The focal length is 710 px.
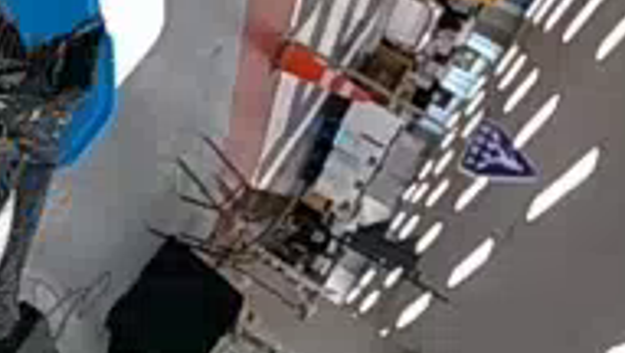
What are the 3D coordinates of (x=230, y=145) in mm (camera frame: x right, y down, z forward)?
(-617, -237, 5229)

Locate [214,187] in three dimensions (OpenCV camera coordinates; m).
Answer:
(-0.746, 0.079, 5.296)

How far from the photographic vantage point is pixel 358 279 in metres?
8.61

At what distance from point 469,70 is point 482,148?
5.01 metres

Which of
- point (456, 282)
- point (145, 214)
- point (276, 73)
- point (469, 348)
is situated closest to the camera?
point (145, 214)

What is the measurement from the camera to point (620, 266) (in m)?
4.50

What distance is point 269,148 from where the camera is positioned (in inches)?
257.69

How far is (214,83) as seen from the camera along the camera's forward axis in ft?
13.15

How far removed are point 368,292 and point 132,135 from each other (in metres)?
5.76

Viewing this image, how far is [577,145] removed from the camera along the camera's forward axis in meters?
6.32

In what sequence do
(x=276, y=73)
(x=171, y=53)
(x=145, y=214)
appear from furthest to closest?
(x=276, y=73) → (x=145, y=214) → (x=171, y=53)

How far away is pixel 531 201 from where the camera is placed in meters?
6.49

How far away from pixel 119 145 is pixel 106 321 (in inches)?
75.09

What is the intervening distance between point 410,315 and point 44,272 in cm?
530.1

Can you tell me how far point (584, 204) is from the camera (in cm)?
552.6

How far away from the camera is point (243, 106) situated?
16.240ft

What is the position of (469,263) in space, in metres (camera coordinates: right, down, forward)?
(1.496, 0.823, 7.167)

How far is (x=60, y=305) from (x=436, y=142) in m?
6.54

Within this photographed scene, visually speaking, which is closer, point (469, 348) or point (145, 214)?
point (145, 214)

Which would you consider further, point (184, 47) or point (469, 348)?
point (469, 348)

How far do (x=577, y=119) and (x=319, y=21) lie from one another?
2664 mm

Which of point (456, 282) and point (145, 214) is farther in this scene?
point (456, 282)

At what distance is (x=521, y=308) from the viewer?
5.59 metres
